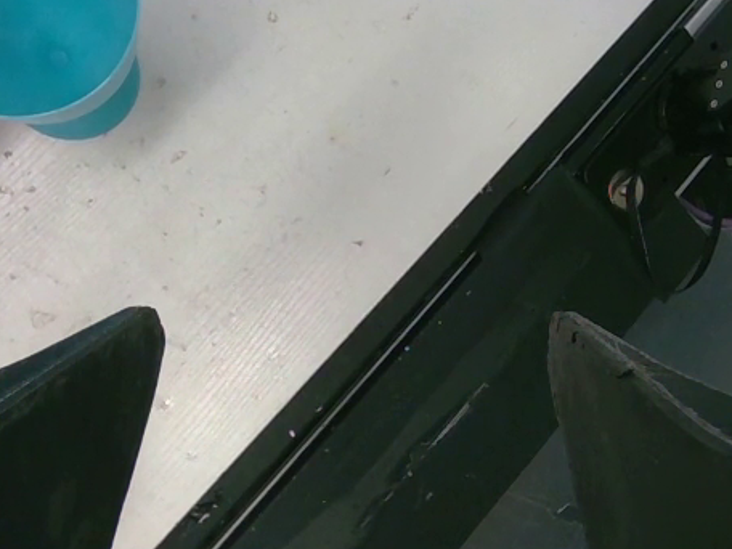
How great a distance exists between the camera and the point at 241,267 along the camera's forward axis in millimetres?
434

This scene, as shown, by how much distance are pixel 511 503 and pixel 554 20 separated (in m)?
0.346

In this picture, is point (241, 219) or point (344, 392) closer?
point (241, 219)

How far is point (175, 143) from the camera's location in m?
0.414

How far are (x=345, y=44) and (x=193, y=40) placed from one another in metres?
0.094

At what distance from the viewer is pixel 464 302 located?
18.98 inches

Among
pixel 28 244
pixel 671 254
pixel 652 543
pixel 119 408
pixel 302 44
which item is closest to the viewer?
pixel 652 543

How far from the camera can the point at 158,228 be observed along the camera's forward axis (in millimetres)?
417

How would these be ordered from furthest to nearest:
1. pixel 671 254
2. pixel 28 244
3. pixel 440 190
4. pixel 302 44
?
1. pixel 671 254
2. pixel 440 190
3. pixel 302 44
4. pixel 28 244

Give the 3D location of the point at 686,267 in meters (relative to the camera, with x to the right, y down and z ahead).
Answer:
(0.245, -0.006, 0.525)

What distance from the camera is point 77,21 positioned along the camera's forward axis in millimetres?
316

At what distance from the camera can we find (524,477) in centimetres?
50.9

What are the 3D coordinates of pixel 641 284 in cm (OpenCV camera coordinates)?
(20.7, 0.8, 51.9)

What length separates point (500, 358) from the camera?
1.616 feet

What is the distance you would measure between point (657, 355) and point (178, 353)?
0.355m

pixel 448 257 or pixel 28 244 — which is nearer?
pixel 28 244

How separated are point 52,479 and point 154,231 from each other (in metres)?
0.330

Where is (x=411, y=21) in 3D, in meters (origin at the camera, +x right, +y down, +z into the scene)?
(0.030, -0.165, 0.447)

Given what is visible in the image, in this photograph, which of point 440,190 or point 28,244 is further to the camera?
point 440,190

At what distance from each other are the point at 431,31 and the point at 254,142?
5.47 inches

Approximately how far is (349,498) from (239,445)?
84 mm

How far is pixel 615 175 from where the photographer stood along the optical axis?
19.64 inches

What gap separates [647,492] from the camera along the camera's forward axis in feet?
0.310
